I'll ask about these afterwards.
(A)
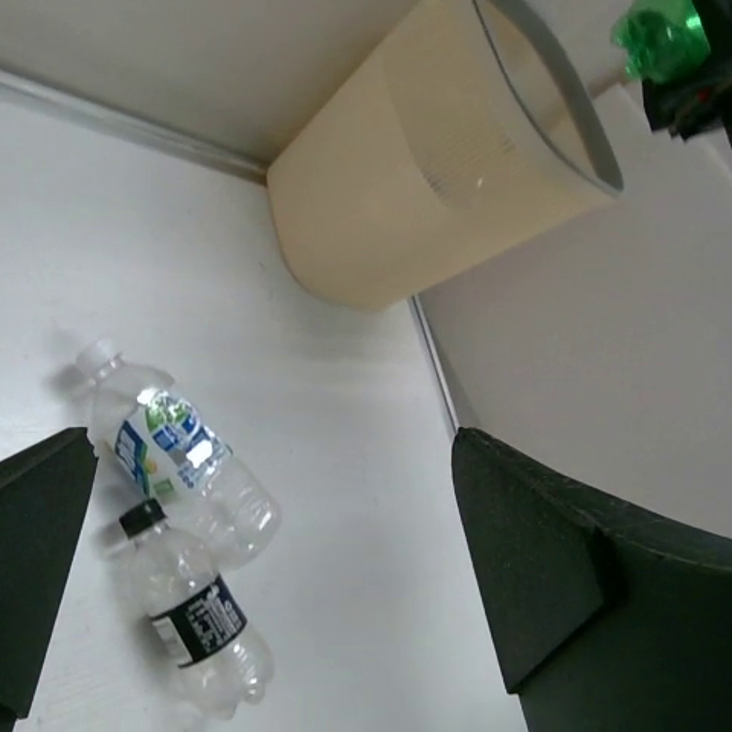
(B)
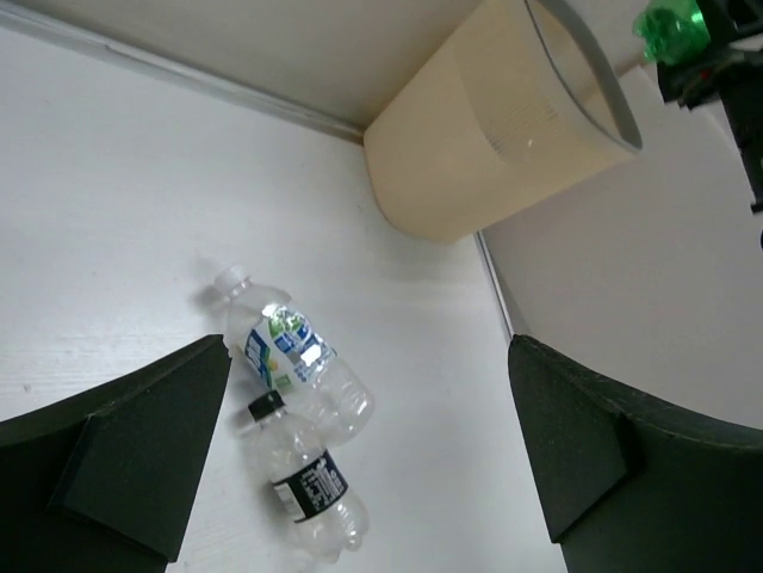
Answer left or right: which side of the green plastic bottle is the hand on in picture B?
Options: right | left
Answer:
left
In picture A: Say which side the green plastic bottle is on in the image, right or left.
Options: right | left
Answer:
right
